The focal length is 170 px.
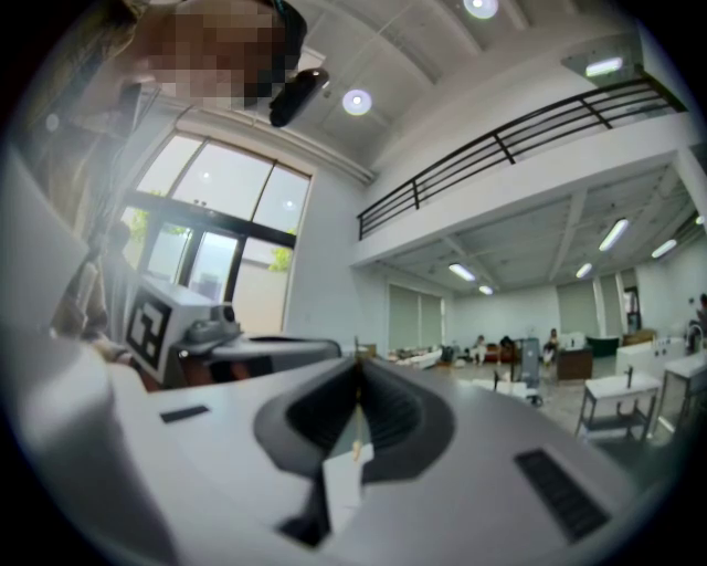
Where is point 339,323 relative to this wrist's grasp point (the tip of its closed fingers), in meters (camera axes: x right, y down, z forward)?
(-0.343, 0.841, 3.215)

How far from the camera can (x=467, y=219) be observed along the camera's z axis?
5.758ft

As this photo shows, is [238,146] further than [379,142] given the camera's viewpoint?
No

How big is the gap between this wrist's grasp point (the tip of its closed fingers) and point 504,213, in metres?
2.445

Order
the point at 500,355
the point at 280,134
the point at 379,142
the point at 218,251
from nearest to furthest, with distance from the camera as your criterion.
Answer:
the point at 218,251 < the point at 280,134 < the point at 379,142 < the point at 500,355

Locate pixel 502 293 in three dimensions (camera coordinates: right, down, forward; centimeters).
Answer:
(546.1, 51.9, 506.5)

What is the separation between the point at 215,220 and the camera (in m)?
2.416

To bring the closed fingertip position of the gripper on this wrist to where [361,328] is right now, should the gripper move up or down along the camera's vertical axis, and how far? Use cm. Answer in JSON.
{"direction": "down", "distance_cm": 104.7}

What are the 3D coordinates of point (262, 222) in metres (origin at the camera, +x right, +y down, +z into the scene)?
(-1.902, -1.148, 2.986)

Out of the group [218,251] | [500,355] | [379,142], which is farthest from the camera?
[500,355]

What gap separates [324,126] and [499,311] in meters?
8.373

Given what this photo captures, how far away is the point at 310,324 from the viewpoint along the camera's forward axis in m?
2.971

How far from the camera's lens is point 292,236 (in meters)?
3.230

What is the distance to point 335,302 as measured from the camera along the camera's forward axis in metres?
3.349

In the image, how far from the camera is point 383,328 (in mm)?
4004

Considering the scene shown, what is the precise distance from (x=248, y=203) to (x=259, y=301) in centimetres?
198.7

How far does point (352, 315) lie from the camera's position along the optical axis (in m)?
3.540

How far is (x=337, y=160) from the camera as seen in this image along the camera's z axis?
3669 millimetres

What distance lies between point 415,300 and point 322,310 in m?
3.267

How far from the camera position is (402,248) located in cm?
268.9

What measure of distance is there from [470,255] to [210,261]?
4679 mm

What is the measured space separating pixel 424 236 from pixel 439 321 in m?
4.726

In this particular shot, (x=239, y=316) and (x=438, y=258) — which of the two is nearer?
(x=239, y=316)

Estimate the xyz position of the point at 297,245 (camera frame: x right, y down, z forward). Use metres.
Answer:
(-1.153, -0.660, 3.103)

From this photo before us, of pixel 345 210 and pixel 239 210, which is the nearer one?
pixel 239 210

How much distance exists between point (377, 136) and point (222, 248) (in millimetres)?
4721

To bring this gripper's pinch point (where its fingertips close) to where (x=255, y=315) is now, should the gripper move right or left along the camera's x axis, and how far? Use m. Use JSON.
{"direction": "left", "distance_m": 1.812}
